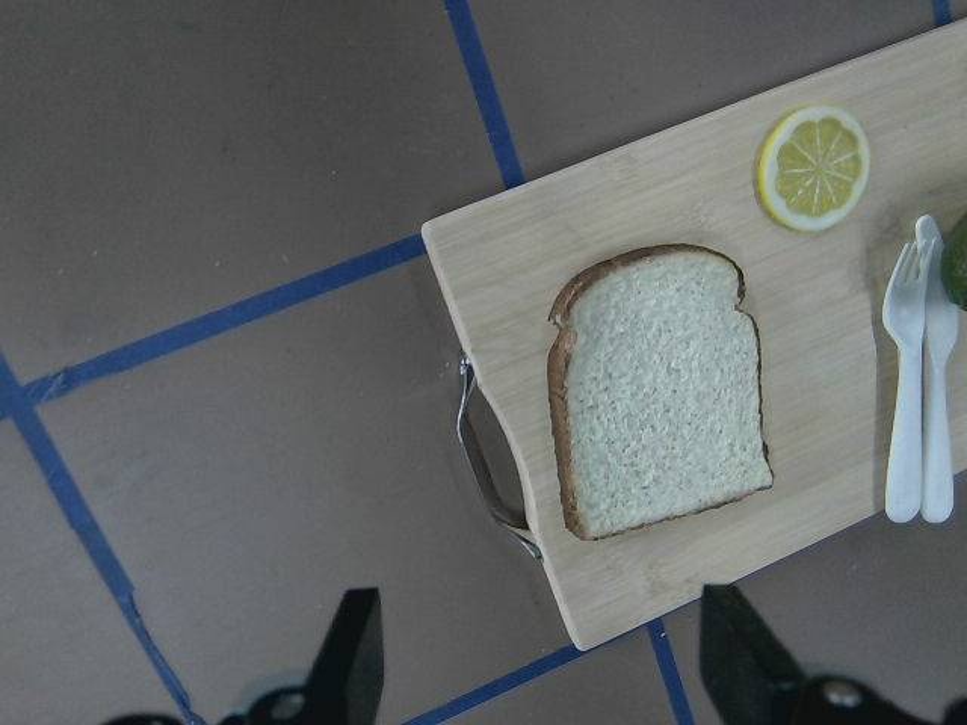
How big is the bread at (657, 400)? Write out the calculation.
True span ~ 13.4 cm
Opposite edges: (637, 250), (673, 517)
Apparent span = sqrt((673 - 637)**2 + (517 - 250)**2) = 269 px
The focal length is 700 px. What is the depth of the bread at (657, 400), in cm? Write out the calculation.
Distance = focal length * true span / apparent span = 700 * 13.4 / 269 = 34.9 cm
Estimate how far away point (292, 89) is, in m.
0.30
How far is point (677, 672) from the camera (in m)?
0.41
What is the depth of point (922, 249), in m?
0.35
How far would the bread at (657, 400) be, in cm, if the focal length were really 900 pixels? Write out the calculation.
Distance = focal length * true span / apparent span = 900 * 13.4 / 269 = 44.8 cm
